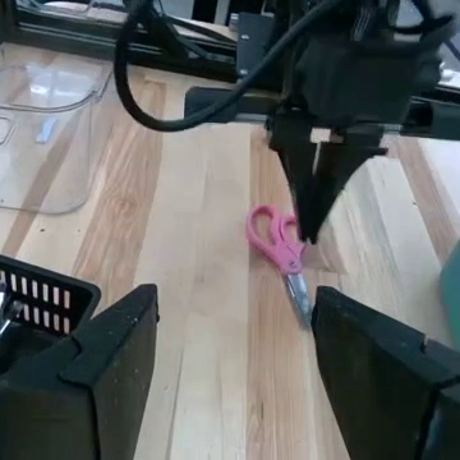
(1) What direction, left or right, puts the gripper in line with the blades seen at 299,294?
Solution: right
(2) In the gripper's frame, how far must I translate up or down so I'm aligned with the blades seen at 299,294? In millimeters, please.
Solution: down by 104
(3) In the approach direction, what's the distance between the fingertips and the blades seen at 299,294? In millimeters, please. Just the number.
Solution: 190
